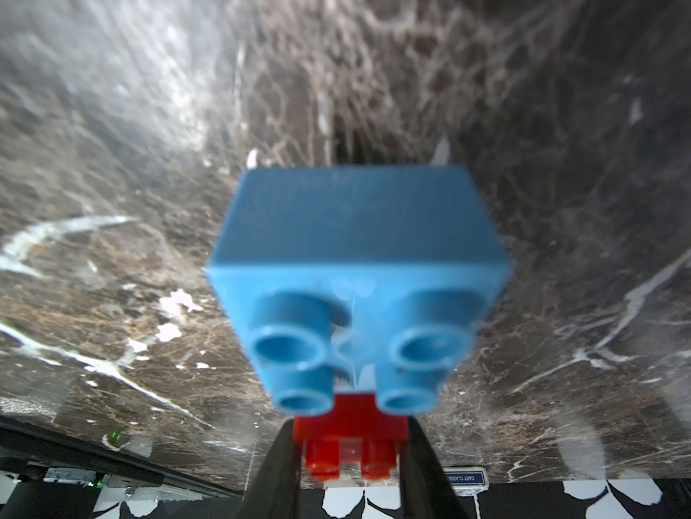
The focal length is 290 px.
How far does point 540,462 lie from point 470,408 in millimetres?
220

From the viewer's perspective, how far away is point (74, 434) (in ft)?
0.709

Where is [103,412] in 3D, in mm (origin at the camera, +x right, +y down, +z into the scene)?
(-154, 91, 182)

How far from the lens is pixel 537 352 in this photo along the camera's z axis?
0.128m

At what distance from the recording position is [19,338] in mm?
116

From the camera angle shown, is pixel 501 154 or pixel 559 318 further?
pixel 559 318

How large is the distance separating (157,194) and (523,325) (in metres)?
0.127

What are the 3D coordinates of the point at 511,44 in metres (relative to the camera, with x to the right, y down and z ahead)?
(0.027, -0.033, 0.049)

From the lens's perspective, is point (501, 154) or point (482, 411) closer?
point (501, 154)

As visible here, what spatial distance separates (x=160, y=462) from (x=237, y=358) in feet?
0.866

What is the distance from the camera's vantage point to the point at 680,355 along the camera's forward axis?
13.0 cm

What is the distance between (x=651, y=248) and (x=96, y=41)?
136 mm

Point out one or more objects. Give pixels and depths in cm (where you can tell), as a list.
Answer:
- blue brick (355,270)
- red brick (349,449): 8.1 cm

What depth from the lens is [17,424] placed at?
0.647ft

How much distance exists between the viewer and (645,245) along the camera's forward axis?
0.270 feet

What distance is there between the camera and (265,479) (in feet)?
0.219

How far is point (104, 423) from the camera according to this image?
19.5 centimetres
